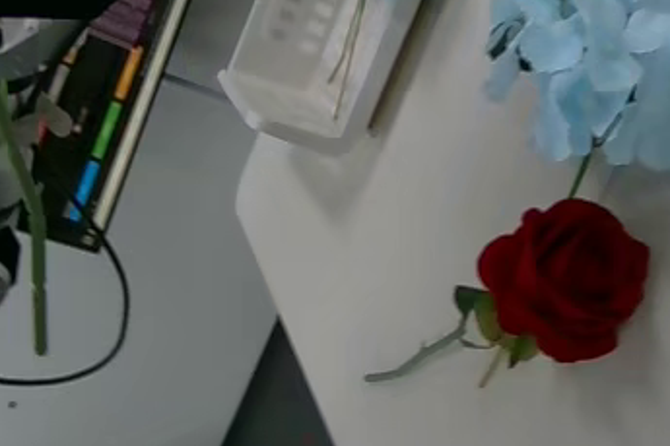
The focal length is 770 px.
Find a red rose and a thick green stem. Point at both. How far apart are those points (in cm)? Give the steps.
Red rose: at (575, 280), depth ≈ 37.4 cm
Thick green stem: at (455, 336), depth ≈ 53.3 cm
Difference across the image ≈ 8.1 cm
Depth difference = 53.3 - 37.4 = 15.9 cm
Total distance = sqrt(difference across the image^2 + depth difference^2) = sqrt(8.1^2 + 15.9^2) = 17.8 cm
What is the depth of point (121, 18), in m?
2.06
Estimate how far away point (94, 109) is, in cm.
207.2
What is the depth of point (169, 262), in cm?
275.2
